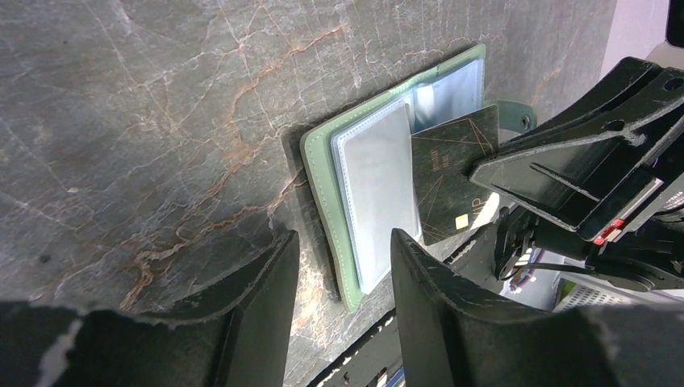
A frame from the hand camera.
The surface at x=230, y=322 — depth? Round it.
0.06 meters
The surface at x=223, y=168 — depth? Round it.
0.12 meters
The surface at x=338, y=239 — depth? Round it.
0.16 meters
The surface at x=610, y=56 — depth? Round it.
0.55 meters
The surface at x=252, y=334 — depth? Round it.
0.07 meters
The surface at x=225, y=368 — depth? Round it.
0.06 meters
